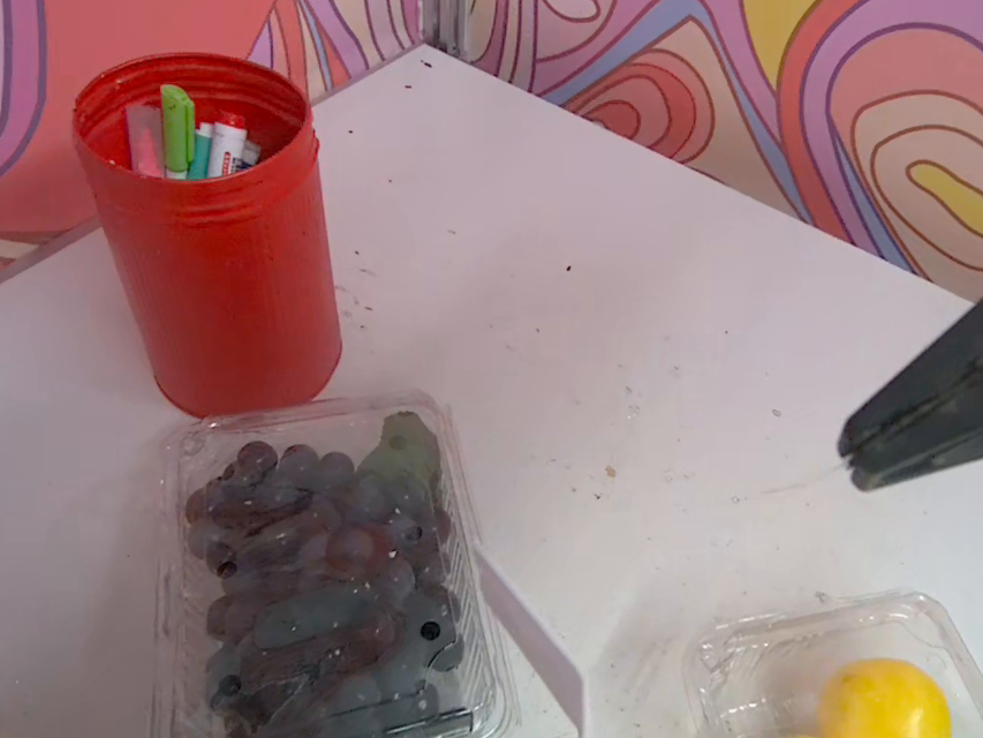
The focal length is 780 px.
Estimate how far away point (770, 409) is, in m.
0.517
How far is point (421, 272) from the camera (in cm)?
55.1
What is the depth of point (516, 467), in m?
0.456
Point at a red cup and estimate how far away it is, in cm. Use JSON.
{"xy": [221, 256], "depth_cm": 37.3}
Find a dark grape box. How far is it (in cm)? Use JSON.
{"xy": [330, 649], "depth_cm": 30.2}
